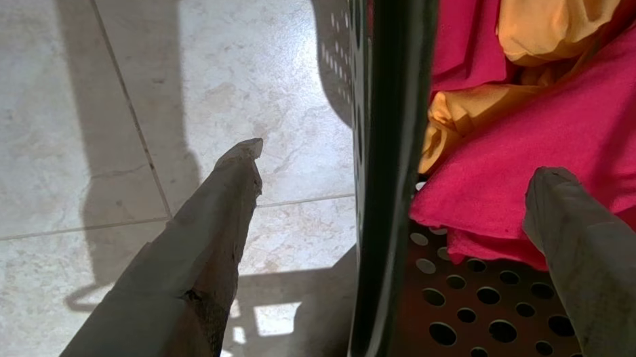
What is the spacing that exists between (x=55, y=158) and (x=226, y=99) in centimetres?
19.6

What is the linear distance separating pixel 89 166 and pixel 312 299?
0.315 m

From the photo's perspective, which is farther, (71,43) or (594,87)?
(71,43)

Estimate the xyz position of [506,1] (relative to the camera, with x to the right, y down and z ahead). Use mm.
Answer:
(120, -113, 276)

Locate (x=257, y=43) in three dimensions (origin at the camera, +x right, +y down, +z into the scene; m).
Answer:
(-0.059, -0.134, 0.446)

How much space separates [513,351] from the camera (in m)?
0.251

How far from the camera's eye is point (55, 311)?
58.8 centimetres

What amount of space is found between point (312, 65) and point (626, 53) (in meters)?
0.292

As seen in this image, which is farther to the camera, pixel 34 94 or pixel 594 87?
pixel 34 94

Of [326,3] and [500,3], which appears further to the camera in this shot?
[326,3]

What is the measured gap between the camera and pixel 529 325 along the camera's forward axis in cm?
26.5

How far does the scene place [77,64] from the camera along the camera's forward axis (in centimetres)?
44.7

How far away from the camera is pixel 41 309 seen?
58.4 centimetres

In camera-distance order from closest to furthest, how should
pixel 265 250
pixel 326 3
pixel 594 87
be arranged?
1. pixel 594 87
2. pixel 326 3
3. pixel 265 250

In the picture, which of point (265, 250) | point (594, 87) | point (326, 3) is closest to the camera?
point (594, 87)

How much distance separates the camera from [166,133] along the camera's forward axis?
0.485 m

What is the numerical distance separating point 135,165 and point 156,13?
164mm

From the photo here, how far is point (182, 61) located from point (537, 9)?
32.8 cm

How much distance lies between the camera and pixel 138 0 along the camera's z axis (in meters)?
0.423

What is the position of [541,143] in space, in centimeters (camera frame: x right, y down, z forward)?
(13.6, -2.2, 25.8)

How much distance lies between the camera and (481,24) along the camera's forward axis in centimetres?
28.5

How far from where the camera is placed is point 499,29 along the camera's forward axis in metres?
0.280

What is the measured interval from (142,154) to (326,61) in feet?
0.733
